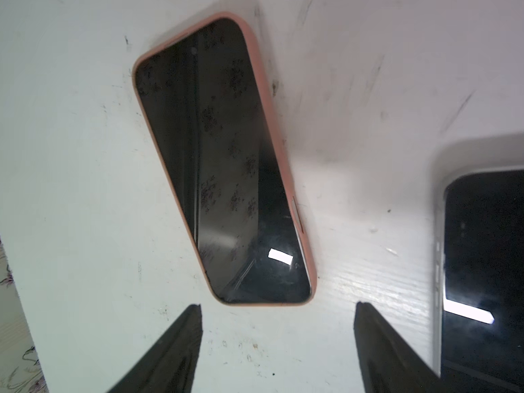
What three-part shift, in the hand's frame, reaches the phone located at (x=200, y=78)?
Approximately 4.0 cm to the left, 8.2 cm up and 6.3 cm forward.
